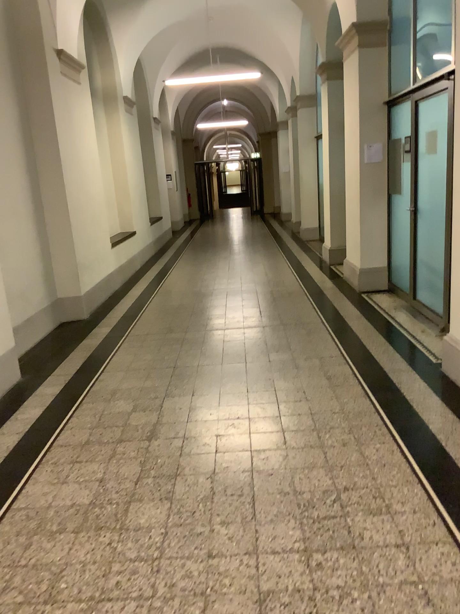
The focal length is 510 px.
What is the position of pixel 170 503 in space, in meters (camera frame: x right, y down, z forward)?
(-0.28, 0.98, 2.46)

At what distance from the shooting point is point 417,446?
9.12 feet

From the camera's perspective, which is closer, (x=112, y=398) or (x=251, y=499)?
(x=251, y=499)

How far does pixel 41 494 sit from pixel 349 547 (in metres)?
1.56

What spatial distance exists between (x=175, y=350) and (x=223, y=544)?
2.63 metres

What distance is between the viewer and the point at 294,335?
15.8 feet

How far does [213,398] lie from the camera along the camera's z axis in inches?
143

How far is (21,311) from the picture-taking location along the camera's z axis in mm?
4855

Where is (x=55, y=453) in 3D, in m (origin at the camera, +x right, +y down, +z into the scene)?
(-1.03, 0.90, 3.01)

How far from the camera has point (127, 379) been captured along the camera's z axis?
13.4 ft

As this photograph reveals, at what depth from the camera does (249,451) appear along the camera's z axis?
2885mm

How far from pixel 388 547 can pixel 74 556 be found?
1307 mm

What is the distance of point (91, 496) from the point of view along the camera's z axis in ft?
8.42

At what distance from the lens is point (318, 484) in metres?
2.52

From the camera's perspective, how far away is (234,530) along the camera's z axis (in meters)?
2.24

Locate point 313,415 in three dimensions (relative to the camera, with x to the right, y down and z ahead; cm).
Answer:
(54, 73, 325)

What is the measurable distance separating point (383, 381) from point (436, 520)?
1526 mm

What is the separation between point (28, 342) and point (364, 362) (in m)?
2.95

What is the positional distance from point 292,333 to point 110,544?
2984 mm
